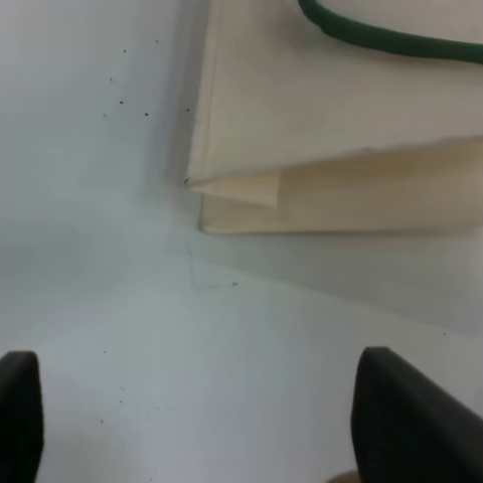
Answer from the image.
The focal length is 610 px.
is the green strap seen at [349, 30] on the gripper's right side yes
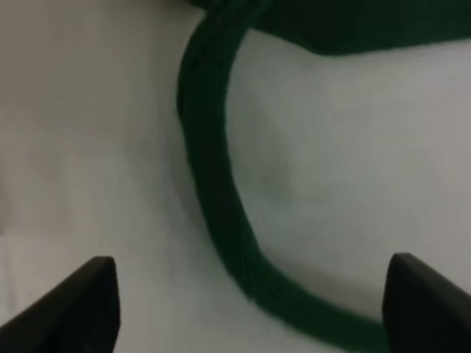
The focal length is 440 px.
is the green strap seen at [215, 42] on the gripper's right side no
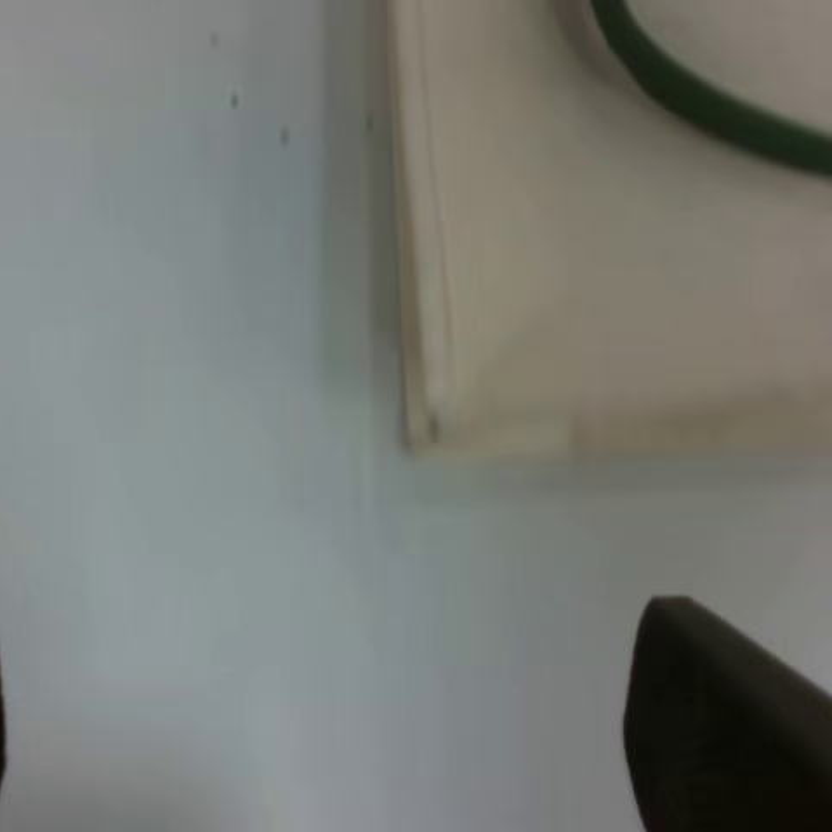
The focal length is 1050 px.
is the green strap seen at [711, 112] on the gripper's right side yes
